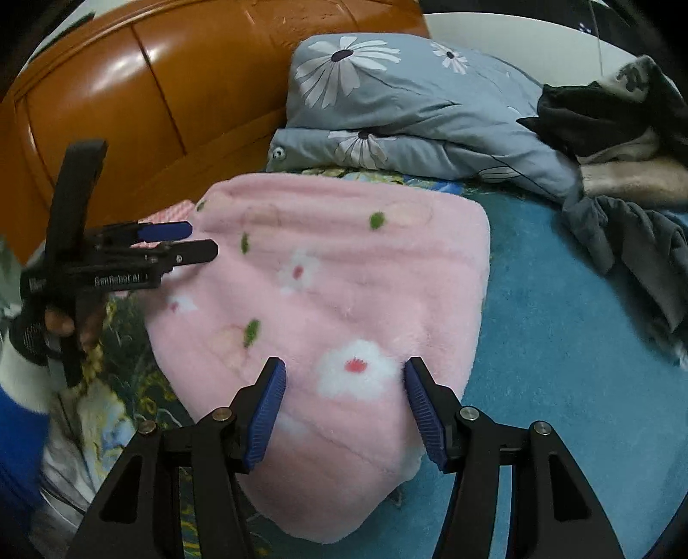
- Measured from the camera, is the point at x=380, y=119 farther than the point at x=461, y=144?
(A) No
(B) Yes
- B
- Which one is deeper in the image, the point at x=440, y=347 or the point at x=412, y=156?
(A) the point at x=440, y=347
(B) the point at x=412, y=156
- B
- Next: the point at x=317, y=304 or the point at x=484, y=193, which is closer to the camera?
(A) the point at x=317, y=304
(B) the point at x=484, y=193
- A
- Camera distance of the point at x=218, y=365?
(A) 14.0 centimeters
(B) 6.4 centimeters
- A
